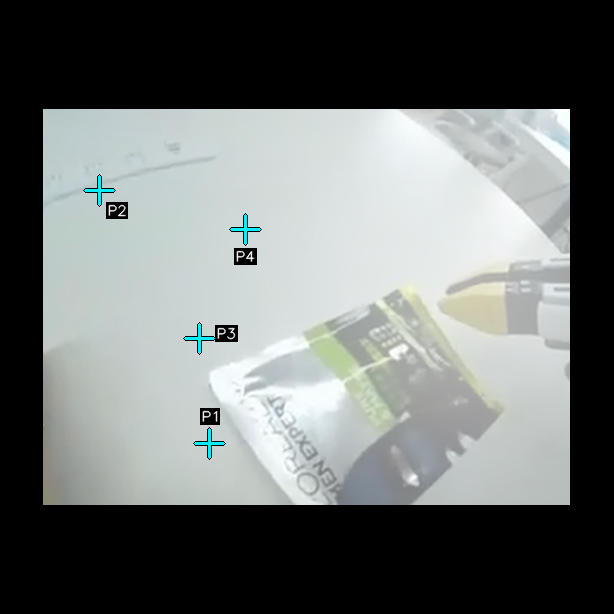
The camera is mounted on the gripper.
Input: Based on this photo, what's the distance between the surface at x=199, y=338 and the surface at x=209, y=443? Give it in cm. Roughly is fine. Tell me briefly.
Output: About 6cm, straight-line.
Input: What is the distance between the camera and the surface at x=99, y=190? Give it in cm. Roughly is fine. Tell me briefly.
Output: Maybe 26cm.
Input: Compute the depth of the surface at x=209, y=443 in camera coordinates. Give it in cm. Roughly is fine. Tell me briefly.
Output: 16cm.
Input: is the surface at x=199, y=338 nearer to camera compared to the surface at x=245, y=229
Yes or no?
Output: Yes
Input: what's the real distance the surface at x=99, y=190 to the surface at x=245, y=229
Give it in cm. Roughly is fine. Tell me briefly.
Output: Around 15cm.
